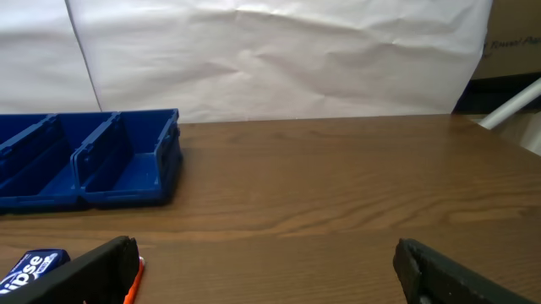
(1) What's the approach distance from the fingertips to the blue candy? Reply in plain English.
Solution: 9.6 cm in the pointing direction.
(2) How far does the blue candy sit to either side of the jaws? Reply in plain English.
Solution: 22.2 cm to the left, more or less.
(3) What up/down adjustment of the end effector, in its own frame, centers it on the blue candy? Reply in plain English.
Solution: I'd say 14.0 cm down.
